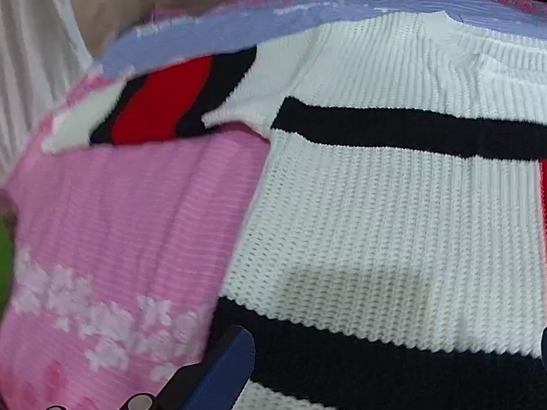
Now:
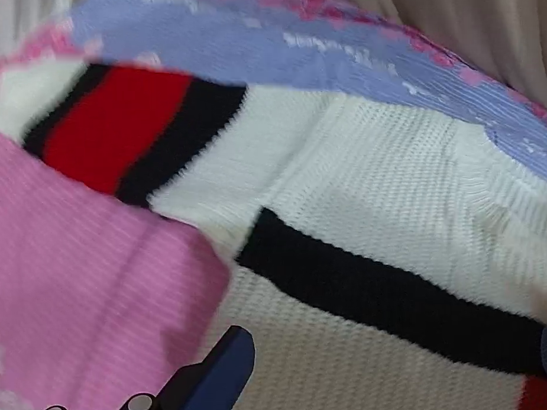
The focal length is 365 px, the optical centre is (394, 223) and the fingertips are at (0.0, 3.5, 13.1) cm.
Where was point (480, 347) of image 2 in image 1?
[486, 145]
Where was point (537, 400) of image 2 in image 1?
out of view
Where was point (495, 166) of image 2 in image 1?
[465, 35]
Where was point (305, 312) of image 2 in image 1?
[332, 148]
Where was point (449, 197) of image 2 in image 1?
[430, 59]
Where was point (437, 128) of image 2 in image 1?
[407, 22]
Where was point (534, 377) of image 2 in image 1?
out of view
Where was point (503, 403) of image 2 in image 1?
[520, 183]
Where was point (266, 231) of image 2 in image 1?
[292, 109]
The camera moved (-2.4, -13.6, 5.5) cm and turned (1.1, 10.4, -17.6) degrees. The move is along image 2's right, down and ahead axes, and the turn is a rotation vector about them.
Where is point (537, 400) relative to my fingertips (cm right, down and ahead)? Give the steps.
In image 1: out of view, so can't triangulate
Depth by eye ≈ 24.8 cm
Right of the camera ≈ 11.3 cm
Down from the camera ≈ 14.0 cm
Offset = (right, down, depth) - fingertips = (11.3, 14.0, 24.8) - (0.0, 3.5, 13.1) = (11.3, 10.5, 11.7) cm
Between the fingers? no
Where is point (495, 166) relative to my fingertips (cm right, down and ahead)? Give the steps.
In image 1: (465, 35)
Lens distortion: too large to triangulate
Depth by eye ≈ 34.9 cm
Right of the camera ≈ 10.0 cm
Down from the camera ≈ -5.6 cm
Offset = (right, down, depth) - fingertips = (10.0, -5.6, 34.9) - (0.0, 3.5, 13.1) = (10.0, -9.1, 21.8) cm
Between the fingers? no
